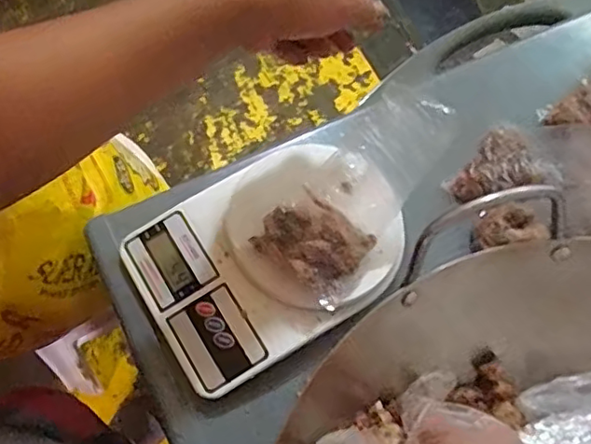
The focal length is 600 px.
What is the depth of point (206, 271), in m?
0.46
